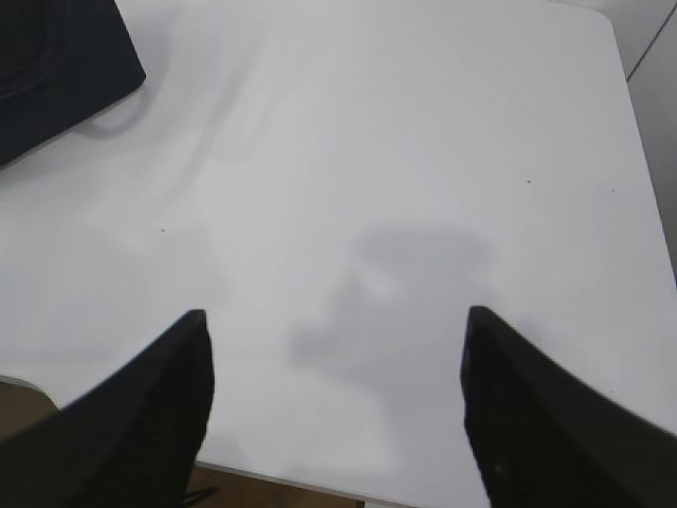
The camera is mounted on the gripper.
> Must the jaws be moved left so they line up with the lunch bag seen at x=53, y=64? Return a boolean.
true
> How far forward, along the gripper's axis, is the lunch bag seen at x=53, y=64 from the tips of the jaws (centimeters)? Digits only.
30.0
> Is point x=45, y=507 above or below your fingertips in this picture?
below
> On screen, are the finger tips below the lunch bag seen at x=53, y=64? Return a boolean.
true
